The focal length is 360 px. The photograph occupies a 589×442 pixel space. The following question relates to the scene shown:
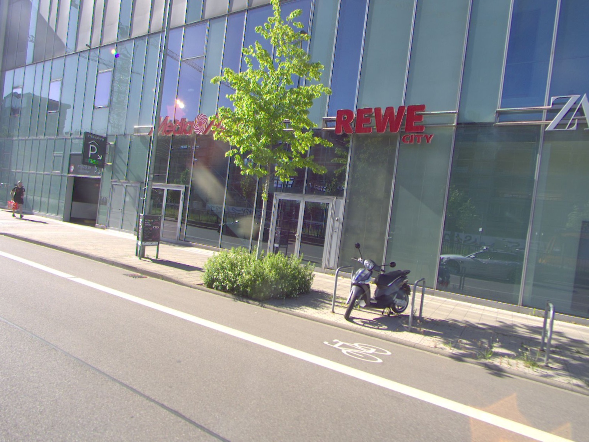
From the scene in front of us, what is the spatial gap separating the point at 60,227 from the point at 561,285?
20.2 m

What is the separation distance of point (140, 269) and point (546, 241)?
423 inches

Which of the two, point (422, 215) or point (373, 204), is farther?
point (373, 204)

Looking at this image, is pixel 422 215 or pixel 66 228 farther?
pixel 66 228

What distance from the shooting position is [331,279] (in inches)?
427

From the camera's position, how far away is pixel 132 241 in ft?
48.9

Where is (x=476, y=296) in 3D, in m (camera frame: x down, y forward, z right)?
(1.90, 9.49, 4.76)

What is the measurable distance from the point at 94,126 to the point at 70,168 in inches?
114

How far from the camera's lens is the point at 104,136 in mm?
18572

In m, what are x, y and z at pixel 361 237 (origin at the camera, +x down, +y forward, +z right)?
(0.51, 11.38, 2.09)

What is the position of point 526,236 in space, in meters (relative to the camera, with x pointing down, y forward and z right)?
(0.38, 9.04, 5.74)

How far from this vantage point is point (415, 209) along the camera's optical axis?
10.5 metres

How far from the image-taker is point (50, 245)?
11513 mm

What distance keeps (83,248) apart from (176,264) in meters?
3.64

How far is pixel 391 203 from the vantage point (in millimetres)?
10796

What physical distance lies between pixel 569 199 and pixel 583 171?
2.42ft

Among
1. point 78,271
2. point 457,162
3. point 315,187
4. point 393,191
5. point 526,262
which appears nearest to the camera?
point 78,271

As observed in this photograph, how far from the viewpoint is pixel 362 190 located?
1147 cm

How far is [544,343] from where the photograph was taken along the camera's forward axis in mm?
6105

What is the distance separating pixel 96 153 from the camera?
1774 cm

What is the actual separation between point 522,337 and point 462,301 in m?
2.82

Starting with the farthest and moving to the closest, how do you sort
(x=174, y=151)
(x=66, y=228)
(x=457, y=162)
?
(x=66, y=228)
(x=174, y=151)
(x=457, y=162)

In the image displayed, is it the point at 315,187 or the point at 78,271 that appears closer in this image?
the point at 78,271
